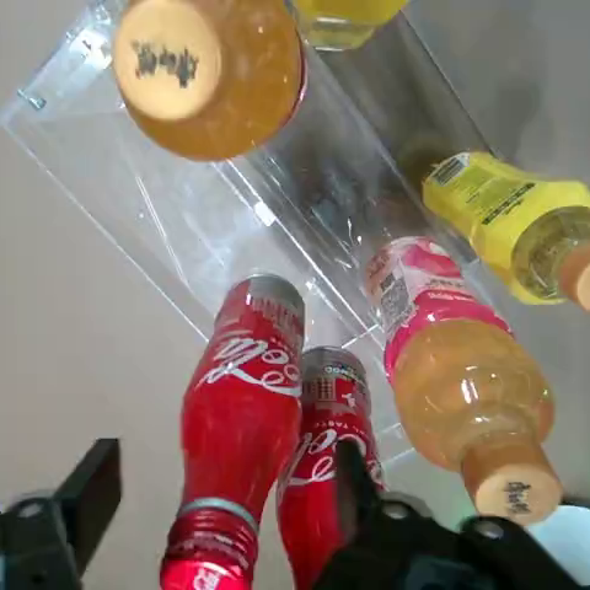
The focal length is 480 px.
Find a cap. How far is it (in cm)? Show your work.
Position in the image: (167, 43)
Edges: (113, 60), (221, 60)
Size in pixels = 221 - 113 = 108 px
True size ≈ 2.7 cm
Distance from the camera = focal length × true size / size in pixels = 480 × 2.7 / 108 = 12.0 cm
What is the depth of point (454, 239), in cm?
42.0
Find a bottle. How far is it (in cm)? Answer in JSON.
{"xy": [543, 234], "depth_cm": 23.7}
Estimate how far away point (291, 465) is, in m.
0.22
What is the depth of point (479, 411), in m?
0.19
